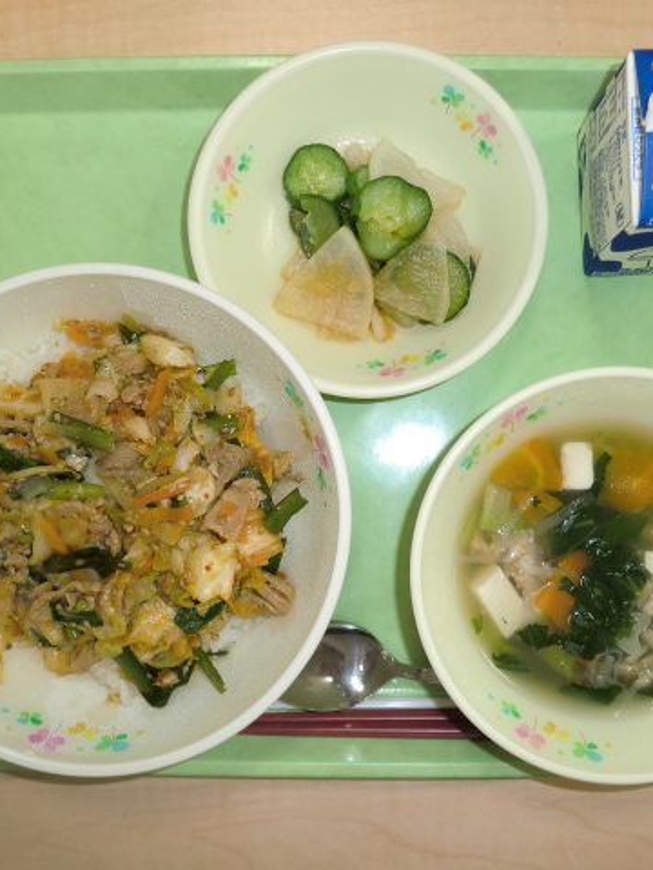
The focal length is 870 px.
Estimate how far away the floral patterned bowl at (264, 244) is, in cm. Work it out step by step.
Edge pixels: (186, 219), (547, 219)
True size ≈ 12.9 cm
Size in the image = 547 - 186 = 361 px
Depth = focal length × true size / size in the image = 870 × 12.9 / 361 = 31.1 cm
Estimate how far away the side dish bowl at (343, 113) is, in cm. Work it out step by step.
Edge pixels: (186, 219), (547, 219)
True size ≈ 12.9 cm
Size in the image = 547 - 186 = 361 px
Depth = focal length × true size / size in the image = 870 × 12.9 / 361 = 31.1 cm
